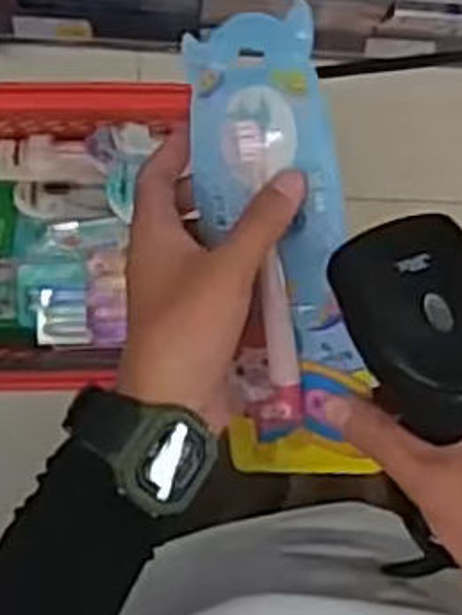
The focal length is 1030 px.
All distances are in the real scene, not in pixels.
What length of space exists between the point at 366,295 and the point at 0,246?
793mm

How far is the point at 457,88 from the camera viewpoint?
1563 mm

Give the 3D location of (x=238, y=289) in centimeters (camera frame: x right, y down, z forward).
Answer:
(0.3, -0.8, 45.6)

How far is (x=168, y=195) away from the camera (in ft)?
1.63

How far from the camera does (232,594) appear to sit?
0.48 m

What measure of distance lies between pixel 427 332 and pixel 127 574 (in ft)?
0.54

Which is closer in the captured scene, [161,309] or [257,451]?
[161,309]

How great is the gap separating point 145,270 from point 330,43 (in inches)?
34.52

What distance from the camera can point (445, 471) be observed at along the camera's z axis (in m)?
0.43

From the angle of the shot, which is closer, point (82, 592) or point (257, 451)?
point (82, 592)

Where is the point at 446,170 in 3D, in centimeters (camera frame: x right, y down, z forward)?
(34.3, -21.7, 161.5)

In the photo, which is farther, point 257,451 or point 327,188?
point 257,451

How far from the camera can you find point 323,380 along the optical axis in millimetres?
489

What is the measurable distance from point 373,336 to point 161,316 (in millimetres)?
95

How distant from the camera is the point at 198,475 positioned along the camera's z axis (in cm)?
44.1

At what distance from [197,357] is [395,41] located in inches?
37.42

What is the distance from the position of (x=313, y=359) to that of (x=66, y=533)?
0.428 feet

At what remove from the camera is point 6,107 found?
3.753ft

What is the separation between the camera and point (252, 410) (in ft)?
1.69

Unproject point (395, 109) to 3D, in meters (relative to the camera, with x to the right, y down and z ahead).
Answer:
(0.262, -0.316, 1.622)

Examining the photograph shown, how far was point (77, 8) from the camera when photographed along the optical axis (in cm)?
124.9
